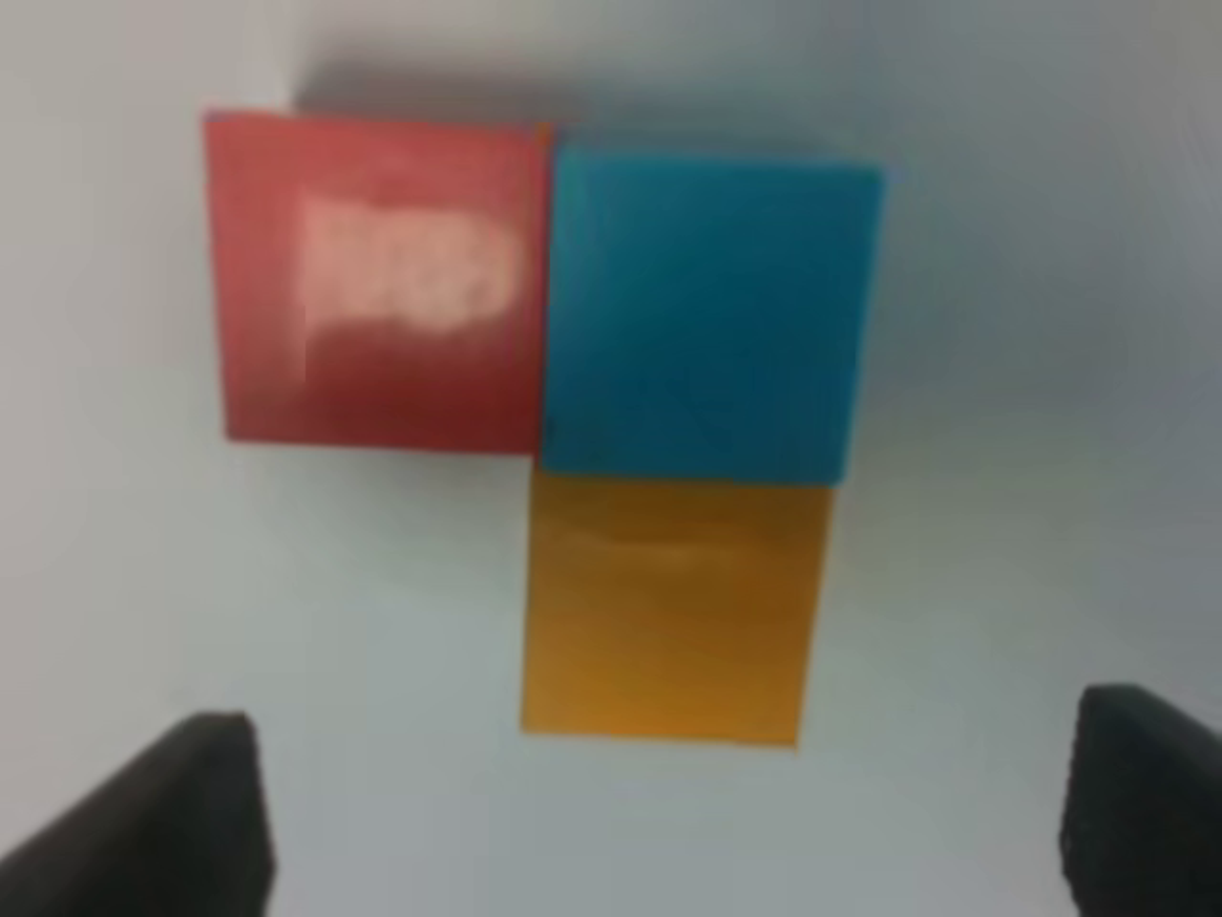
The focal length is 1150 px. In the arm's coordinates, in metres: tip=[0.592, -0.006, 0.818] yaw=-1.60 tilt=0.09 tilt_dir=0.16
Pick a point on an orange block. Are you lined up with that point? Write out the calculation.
Orange block: pixel (667, 602)
Spot straight below the gripper: (645, 608)
Offset right in the image: about 0.003 m
Offset up in the image: about 0.001 m
Image right, in the arm's axes = (cos(yaw), sin(yaw)) = (cos(-1.60), sin(-1.60)) = (-0.029, -1.000)
Image up, in the arm's axes = (-sin(yaw), cos(yaw)) = (1.000, -0.029)
Move = offset right * image right + offset up * image up = 0.003 * (-0.029, -1.000) + 0.001 * (1.000, -0.029) = (0.001, -0.003) m
Goal = tip + move = (0.592, -0.006) + (0.001, -0.003) = (0.593, -0.009) m
Length of the move = sqrt(0.001^2 + (-0.003)^2) = 0.003 m
Lined up (within 0.02 m)? 0.003 < 0.02, so yes
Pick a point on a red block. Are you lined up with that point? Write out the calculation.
Red block: pixel (384, 277)
Spot straight below the gripper: (645, 608)
Offset right in the image: about -0.032 m
Offset up in the image: about 0.045 m
Image right, in the arm's axes = (cos(yaw), sin(yaw)) = (cos(-1.60), sin(-1.60)) = (-0.029, -1.000)
Image up, in the arm's axes = (-sin(yaw), cos(yaw)) = (1.000, -0.029)
Move = offset right * image right + offset up * image up = -0.032 * (-0.029, -1.000) + 0.045 * (1.000, -0.029) = (0.046, 0.031) m
Goal = tip + move = (0.592, -0.006) + (0.046, 0.031) = (0.638, 0.025) m
Length of the move = sqrt(0.046^2 + 0.031^2) = 0.055 m
Lined up (within 0.02 m)? 0.055 >= 0.02, so no
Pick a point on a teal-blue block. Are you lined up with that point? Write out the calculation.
Teal-blue block: pixel (705, 316)
Spot straight below the gripper: (645, 608)
Offset right in the image: about 0.007 m
Offset up in the image: about 0.041 m
Image right, in the arm's axes = (cos(yaw), sin(yaw)) = (cos(-1.60), sin(-1.60)) = (-0.029, -1.000)
Image up, in the arm's axes = (-sin(yaw), cos(yaw)) = (1.000, -0.029)
Move = offset right * image right + offset up * image up = 0.007 * (-0.029, -1.000) + 0.041 * (1.000, -0.029) = (0.041, -0.008) m
Goal = tip + move = (0.592, -0.006) + (0.041, -0.008) = (0.633, -0.014) m
Length of the move = sqrt(0.041^2 + (-0.008)^2) = 0.042 m
Lined up (within 0.02 m)? 0.042 >= 0.02, so no
